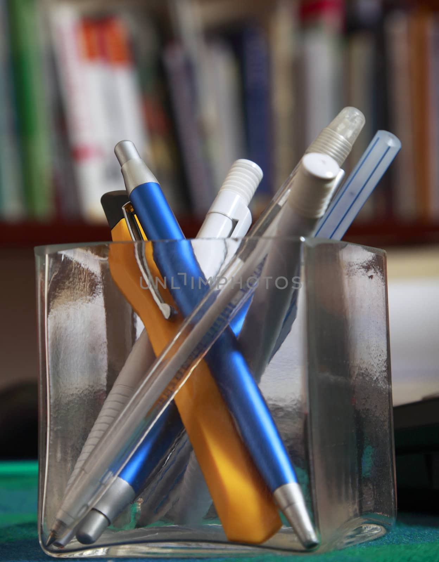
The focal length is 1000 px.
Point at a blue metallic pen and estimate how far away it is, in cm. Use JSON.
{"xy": [224, 345], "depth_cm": 29.7}
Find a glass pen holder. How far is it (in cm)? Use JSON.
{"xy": [286, 358], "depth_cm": 29.6}
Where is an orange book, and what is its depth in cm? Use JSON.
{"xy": [420, 108], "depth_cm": 80.3}
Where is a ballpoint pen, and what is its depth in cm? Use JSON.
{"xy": [191, 340], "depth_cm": 29.5}
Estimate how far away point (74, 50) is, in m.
0.765
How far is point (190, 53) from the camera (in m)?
0.785
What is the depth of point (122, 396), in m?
0.307
